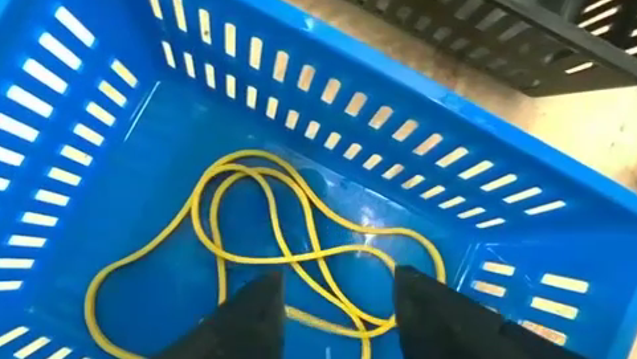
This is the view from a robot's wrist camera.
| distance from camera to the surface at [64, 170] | 119 millimeters |
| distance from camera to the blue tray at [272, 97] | 125 millimeters |
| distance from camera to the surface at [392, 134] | 114 millimeters |
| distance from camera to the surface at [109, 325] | 128 millimeters |
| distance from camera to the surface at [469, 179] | 117 millimeters |
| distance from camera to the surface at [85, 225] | 130 millimeters |
